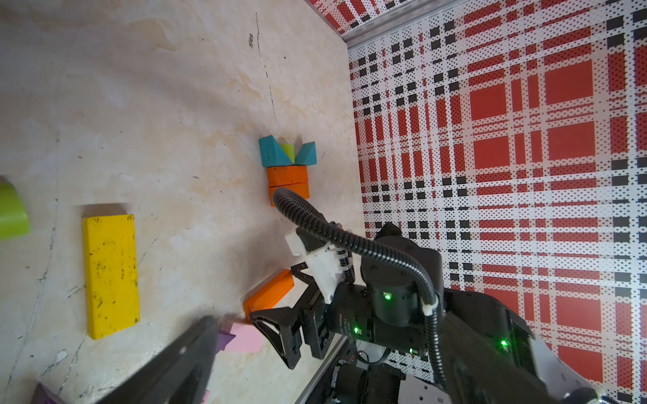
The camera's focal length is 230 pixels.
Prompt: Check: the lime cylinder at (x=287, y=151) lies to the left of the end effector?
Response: Yes

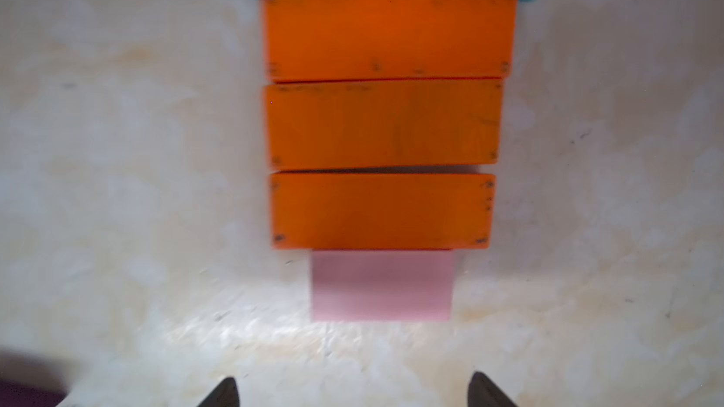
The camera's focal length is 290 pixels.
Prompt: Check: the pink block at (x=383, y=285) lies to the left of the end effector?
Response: No

